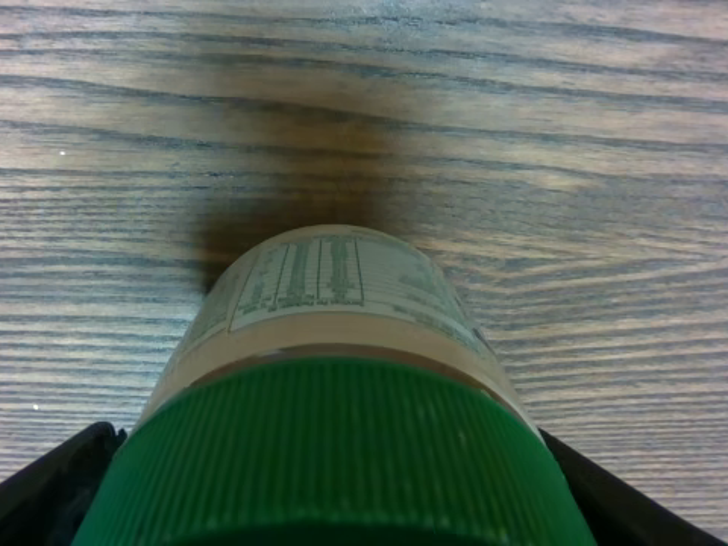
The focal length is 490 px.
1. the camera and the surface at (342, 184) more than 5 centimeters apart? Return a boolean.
true
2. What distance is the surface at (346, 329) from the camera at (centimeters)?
I'd say 7.4 centimeters.
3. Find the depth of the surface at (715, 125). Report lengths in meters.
Roughly 0.115 meters from the viewpoint.
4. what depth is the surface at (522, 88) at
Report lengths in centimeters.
I'd say 10.9 centimeters.
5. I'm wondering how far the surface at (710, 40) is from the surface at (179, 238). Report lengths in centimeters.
The distance is about 12.4 centimeters.
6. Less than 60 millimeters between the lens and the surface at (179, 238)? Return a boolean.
false
